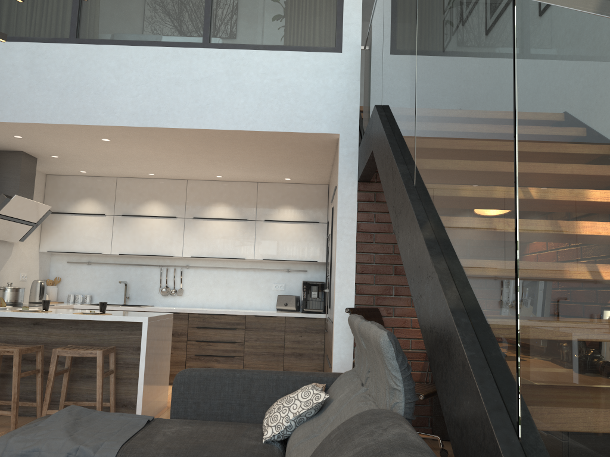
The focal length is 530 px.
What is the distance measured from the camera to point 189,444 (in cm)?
232

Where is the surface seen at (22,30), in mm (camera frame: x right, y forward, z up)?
(-2418, 4519, 1694)

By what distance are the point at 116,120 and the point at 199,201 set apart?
2.12m

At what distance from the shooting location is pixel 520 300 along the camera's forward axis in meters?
1.06

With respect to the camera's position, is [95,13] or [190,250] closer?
[95,13]

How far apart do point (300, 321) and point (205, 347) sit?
1.11m

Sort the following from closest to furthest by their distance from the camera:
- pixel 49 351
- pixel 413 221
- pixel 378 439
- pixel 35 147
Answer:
pixel 378 439 < pixel 413 221 < pixel 49 351 < pixel 35 147

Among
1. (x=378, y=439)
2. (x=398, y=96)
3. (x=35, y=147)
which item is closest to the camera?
(x=378, y=439)

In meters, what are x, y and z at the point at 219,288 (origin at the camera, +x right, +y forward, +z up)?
(-1.07, 6.59, -0.75)

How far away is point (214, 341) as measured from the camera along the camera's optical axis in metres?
5.93

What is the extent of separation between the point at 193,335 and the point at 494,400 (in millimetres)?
5166

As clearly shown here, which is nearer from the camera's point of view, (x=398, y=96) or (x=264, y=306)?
(x=398, y=96)

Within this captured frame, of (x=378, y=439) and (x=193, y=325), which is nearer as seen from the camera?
(x=378, y=439)

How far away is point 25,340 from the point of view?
14.4ft

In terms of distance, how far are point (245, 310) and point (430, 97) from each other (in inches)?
179

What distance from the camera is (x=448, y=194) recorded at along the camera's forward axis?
5.35 ft

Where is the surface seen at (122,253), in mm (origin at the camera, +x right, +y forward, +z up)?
(-2187, 6329, -296)

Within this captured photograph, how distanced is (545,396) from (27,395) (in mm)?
4471

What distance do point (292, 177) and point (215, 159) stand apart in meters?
1.03

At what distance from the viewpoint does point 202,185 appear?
253 inches

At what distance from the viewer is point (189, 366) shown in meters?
5.91

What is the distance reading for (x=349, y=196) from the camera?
4.29m

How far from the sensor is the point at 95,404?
13.8 feet
